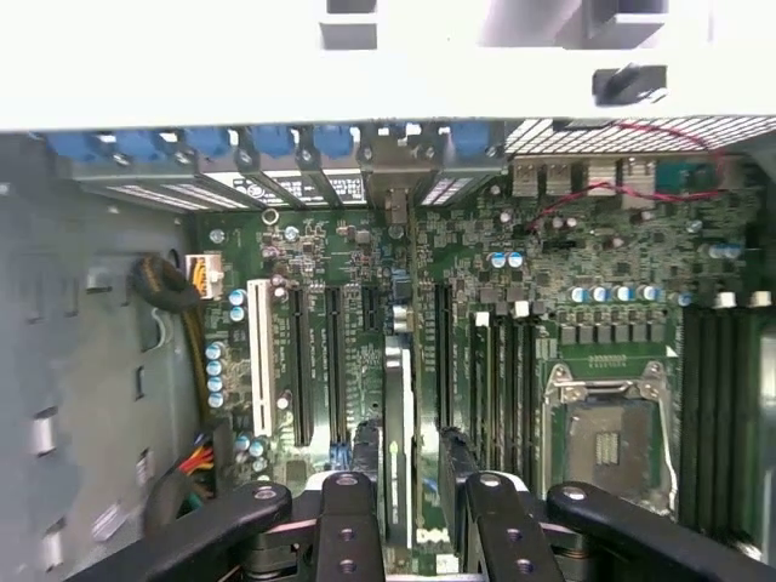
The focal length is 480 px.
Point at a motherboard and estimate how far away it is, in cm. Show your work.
Pixel: (500, 318)
Edge pixels: (213, 411), (682, 332)
Span in pixels = sqrt((682 - 213)^2 + (411 - 332)^2) = 476 px
True span: about 27.5 cm
Depth = focal length * true span / span in pixels = 480 * 27.5 / 476 = 27.7 cm
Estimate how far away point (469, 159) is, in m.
0.158
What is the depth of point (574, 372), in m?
0.275
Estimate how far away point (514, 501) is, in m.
0.097
